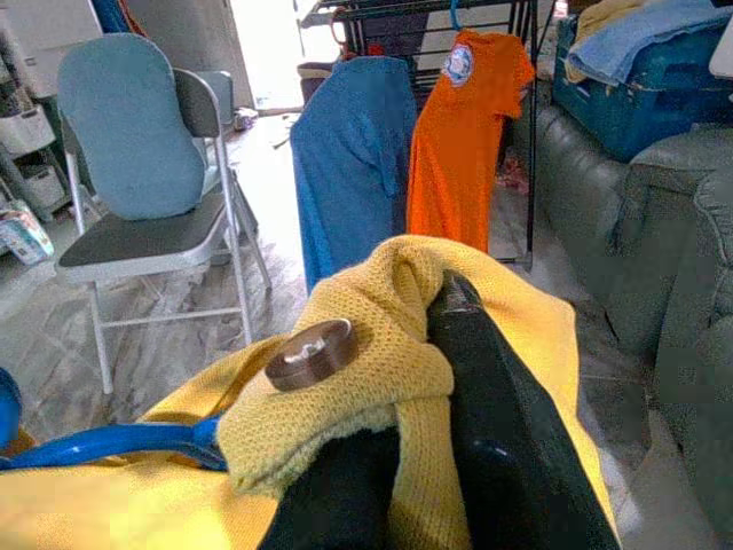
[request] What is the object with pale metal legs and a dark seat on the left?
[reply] A folding chair
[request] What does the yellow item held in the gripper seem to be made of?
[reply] Knitted fabric
[request] From the camera's point of view, is pixel (704, 505) more than 50cm away?
[reply] yes
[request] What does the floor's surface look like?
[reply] The floor is grey with a streaky, marble-like pattern.
